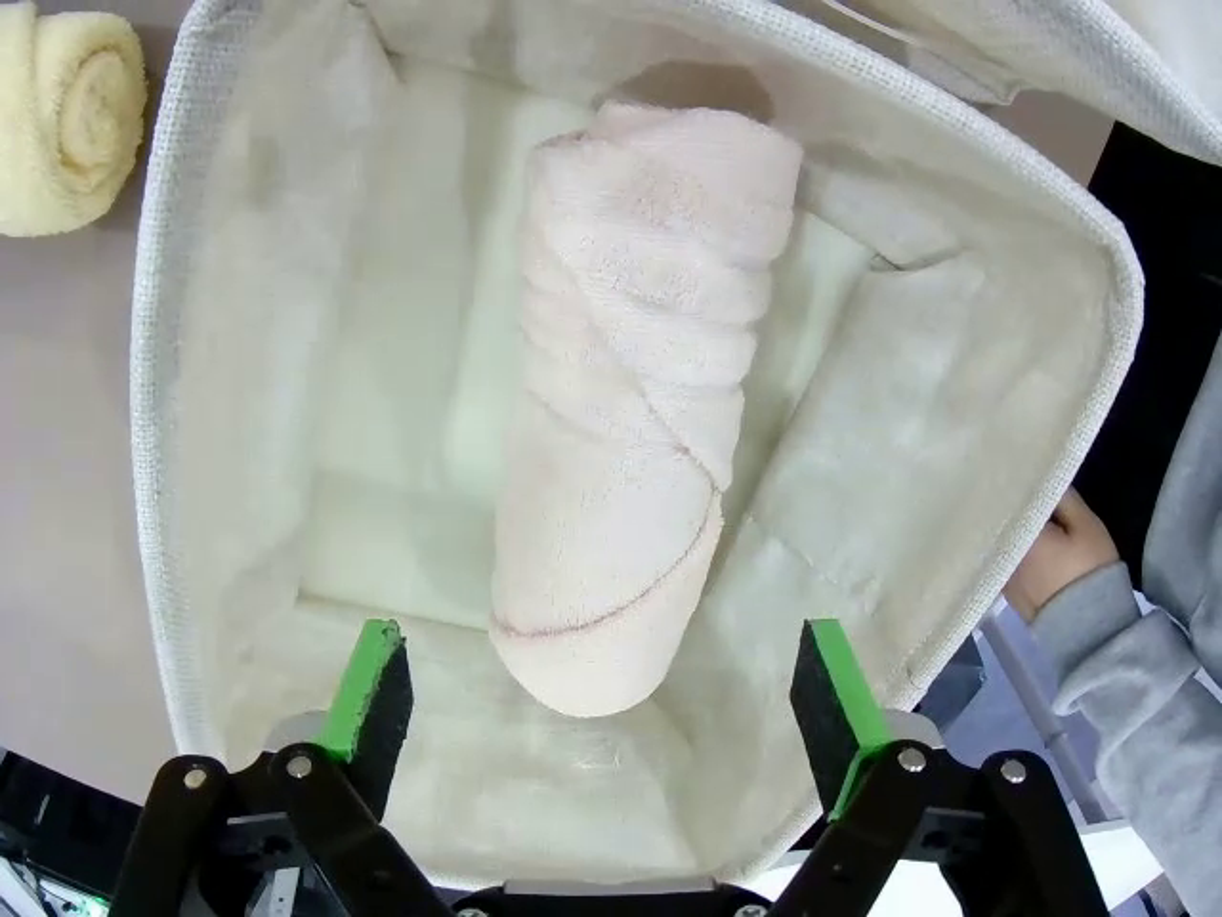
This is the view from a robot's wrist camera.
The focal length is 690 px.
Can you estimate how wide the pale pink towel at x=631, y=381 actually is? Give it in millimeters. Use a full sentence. The width across the pale pink towel at x=631, y=381 works out to 65mm.
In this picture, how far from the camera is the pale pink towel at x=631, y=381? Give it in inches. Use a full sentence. The depth of the pale pink towel at x=631, y=381 is 7.2in.
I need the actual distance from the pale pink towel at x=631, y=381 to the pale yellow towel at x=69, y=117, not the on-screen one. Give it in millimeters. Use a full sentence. The pale yellow towel at x=69, y=117 lies at a distance from the pale pink towel at x=631, y=381 of about 187mm.
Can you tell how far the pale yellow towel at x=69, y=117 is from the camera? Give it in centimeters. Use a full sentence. The distance between the lens and the pale yellow towel at x=69, y=117 is 13.8cm.
